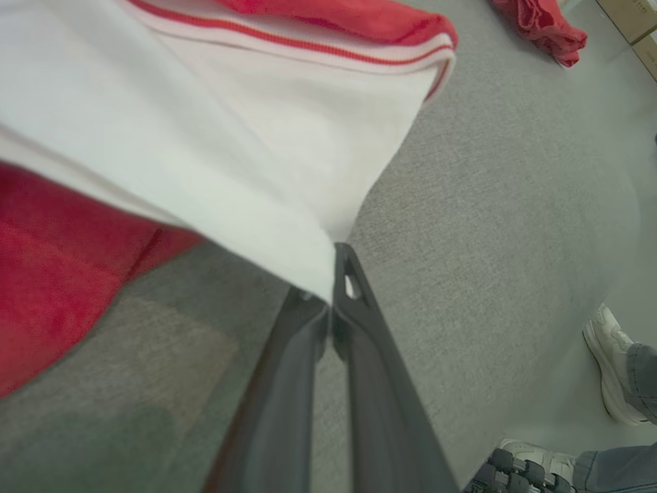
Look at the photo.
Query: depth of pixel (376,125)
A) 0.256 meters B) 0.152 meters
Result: B)
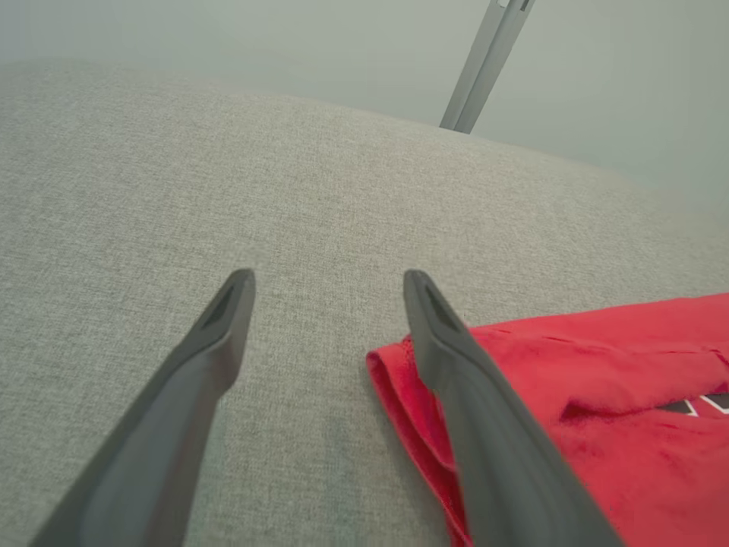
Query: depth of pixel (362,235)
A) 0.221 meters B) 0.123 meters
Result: A)
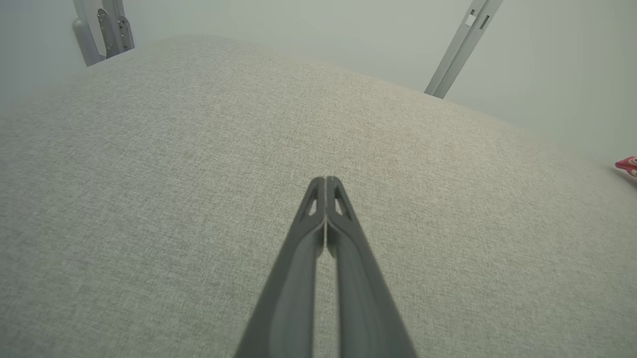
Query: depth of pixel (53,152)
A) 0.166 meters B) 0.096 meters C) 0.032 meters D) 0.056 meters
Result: A)
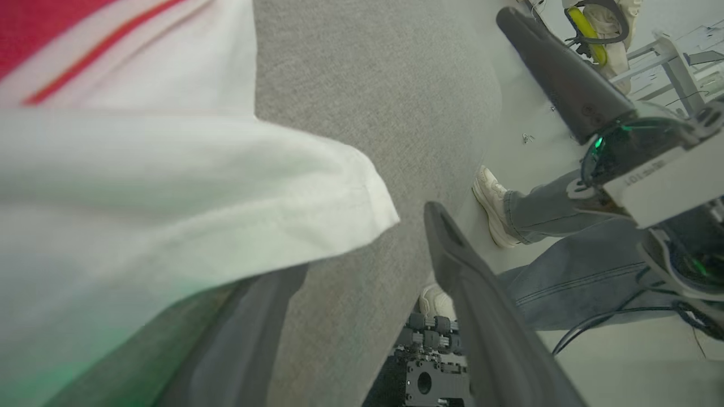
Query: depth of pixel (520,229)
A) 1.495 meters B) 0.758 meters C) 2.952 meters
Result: B)
